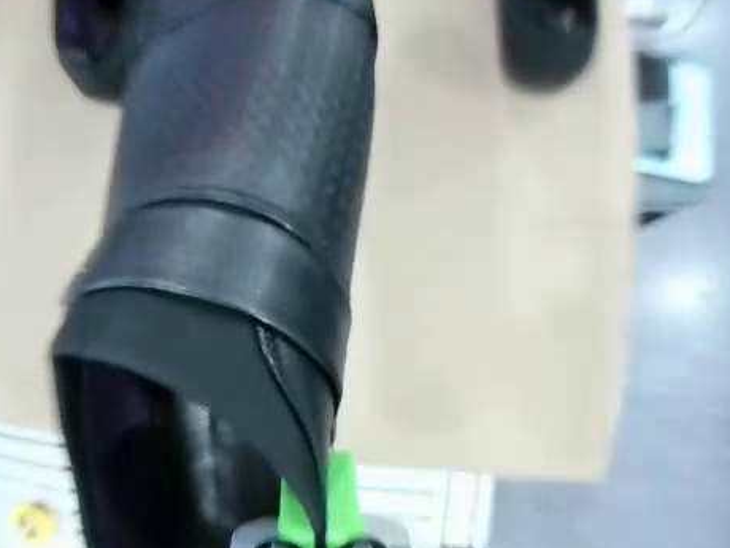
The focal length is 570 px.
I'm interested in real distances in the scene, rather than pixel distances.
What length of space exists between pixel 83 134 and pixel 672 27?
1.35 m

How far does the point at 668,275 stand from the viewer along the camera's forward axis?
1.24 meters

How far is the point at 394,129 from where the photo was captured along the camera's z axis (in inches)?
16.74

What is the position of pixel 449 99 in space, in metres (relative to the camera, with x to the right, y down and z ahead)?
(0.065, -0.131, 0.420)

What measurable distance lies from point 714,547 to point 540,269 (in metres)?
1.37

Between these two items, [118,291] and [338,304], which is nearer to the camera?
[118,291]

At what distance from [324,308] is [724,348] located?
1432 mm

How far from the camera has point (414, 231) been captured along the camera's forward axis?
428 millimetres

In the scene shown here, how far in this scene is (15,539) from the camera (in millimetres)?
625

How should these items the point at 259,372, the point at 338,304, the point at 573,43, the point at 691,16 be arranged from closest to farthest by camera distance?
the point at 259,372, the point at 338,304, the point at 573,43, the point at 691,16

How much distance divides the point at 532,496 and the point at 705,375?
1.721 feet

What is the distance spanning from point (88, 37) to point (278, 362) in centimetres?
36.3

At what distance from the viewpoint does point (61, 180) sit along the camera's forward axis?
0.45 meters

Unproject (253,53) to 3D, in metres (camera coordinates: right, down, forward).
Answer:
(-0.028, -0.058, 0.142)

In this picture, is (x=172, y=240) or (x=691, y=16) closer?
(x=172, y=240)

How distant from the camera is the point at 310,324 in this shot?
0.12 metres

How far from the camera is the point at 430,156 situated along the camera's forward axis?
42.4cm

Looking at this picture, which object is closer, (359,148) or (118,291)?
(118,291)

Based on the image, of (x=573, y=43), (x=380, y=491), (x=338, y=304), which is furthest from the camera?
(x=380, y=491)

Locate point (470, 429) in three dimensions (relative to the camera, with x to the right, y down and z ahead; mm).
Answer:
(83, 118, 430)

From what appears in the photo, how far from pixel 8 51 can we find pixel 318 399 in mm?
525

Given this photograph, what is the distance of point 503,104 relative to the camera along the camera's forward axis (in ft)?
1.37

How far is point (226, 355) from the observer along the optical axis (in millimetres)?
109
